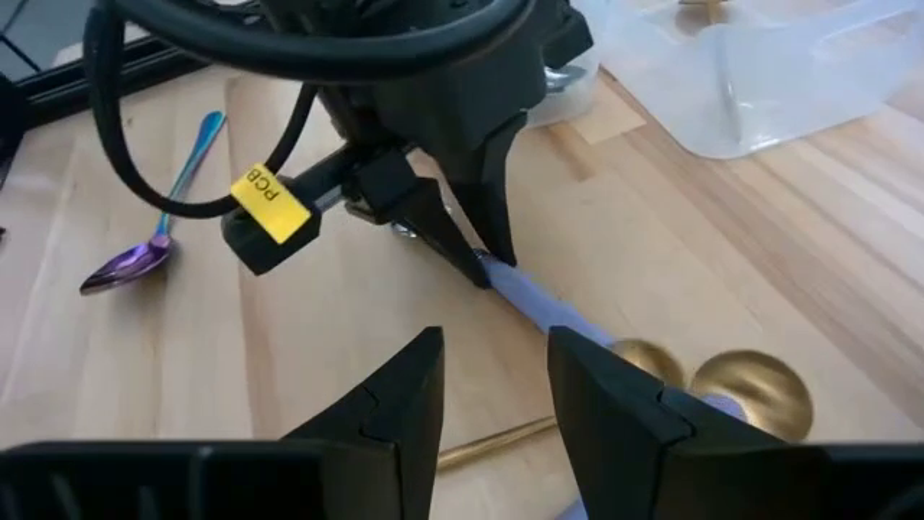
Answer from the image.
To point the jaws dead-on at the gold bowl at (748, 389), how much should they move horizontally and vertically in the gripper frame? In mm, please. right by 103 millimeters, then down by 54 millimeters
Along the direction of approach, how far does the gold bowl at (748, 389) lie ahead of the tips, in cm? 5.7 centimeters
